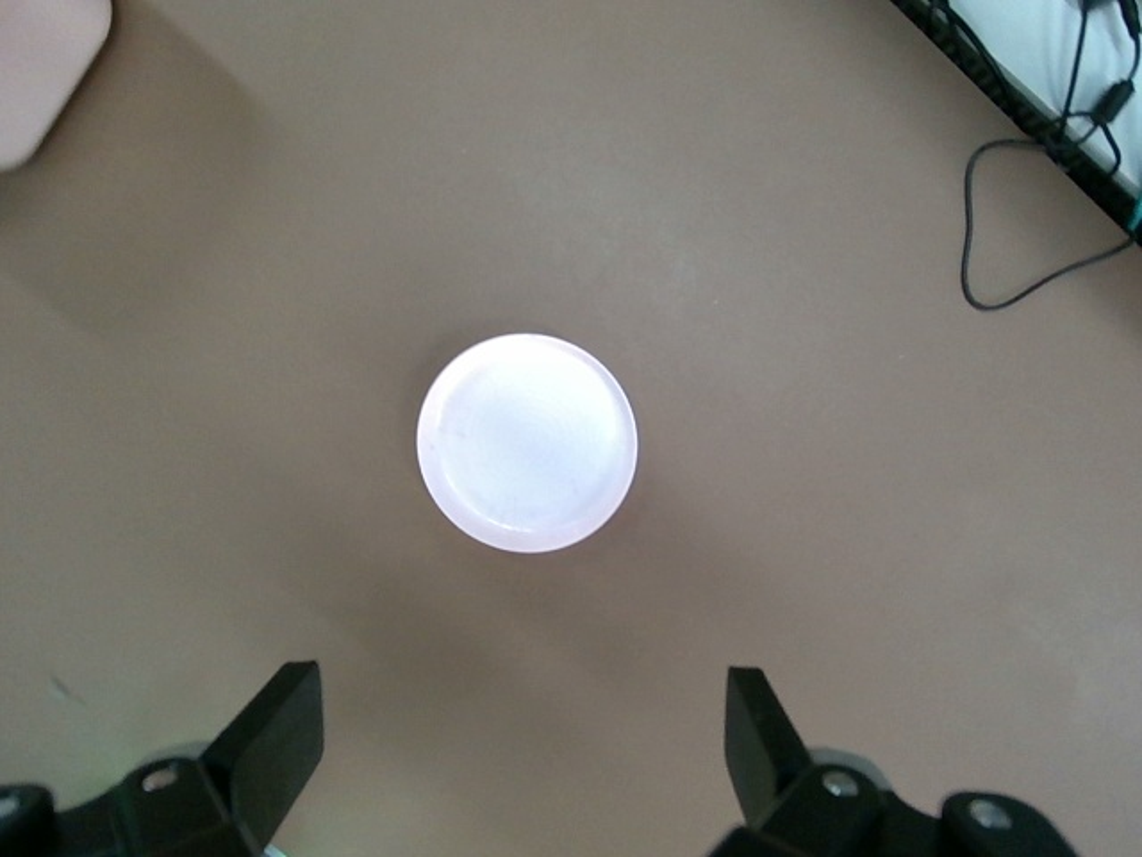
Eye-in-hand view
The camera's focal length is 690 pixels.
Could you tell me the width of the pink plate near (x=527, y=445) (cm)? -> The real-world width of the pink plate near (x=527, y=445) is close to 18.7 centimetres.
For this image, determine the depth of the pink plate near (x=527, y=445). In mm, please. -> The pink plate near (x=527, y=445) sits 593 millimetres from the camera.
